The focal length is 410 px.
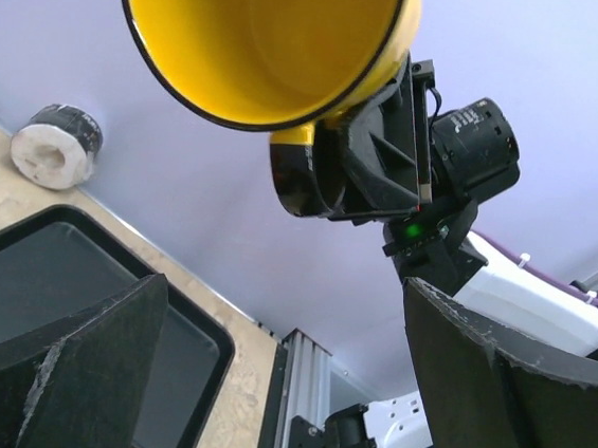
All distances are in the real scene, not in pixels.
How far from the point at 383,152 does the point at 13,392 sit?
0.567 feet

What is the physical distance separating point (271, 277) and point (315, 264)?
0.292ft

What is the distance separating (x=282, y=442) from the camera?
0.614 meters

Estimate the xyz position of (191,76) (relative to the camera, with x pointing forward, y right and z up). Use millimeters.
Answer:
(139, -36, 50)

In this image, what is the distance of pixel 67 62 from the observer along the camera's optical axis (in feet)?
2.135

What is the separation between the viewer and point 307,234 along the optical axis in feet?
2.430

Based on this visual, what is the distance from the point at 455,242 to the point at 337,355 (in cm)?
58.9

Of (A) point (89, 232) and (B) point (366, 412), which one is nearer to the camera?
(B) point (366, 412)

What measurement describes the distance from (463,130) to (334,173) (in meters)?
0.179

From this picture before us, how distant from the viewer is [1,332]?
444 mm

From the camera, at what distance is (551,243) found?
0.699 metres

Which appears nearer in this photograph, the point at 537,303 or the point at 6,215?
the point at 537,303

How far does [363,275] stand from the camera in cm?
76.7

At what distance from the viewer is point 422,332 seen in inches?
4.87

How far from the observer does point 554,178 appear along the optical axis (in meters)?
0.649

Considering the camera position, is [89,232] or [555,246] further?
[555,246]

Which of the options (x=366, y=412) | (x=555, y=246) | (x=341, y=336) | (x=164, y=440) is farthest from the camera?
(x=341, y=336)

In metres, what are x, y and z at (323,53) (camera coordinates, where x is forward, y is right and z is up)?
(0.176, 0.011, 0.074)

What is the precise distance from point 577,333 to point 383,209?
1.030 ft

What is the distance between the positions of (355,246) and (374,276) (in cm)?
7.2

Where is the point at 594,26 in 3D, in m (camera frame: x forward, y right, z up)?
(0.554, 0.410, 0.274)

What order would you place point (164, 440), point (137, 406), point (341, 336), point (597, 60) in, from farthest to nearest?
point (341, 336) > point (597, 60) > point (164, 440) > point (137, 406)

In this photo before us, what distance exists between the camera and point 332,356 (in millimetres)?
852
